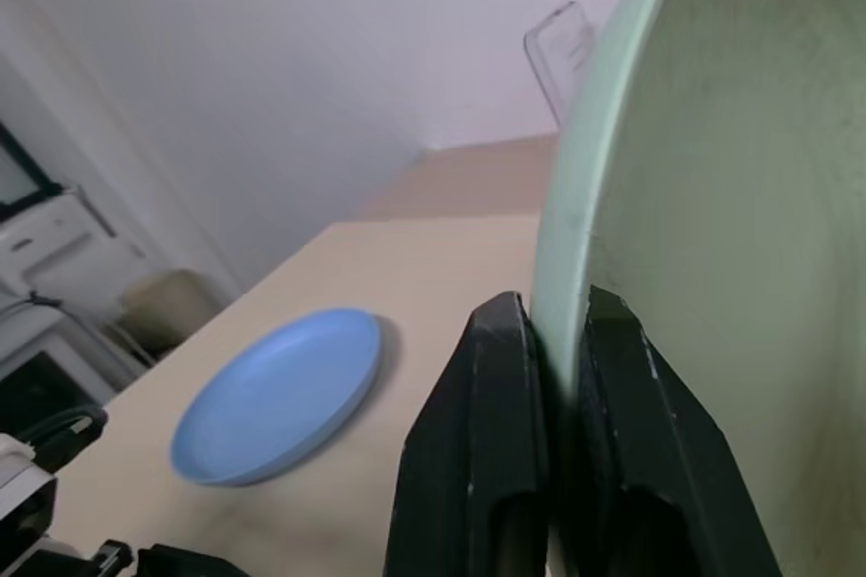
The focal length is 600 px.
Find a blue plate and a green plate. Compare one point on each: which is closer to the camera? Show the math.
Blue plate: at (329, 353), depth ~ 52.5 cm
Green plate: at (752, 184), depth ~ 14.8 cm
Comparison: 14.8 < 52.5
Answer: green plate
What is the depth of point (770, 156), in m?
0.152
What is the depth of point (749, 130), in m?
0.144
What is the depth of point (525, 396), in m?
0.066
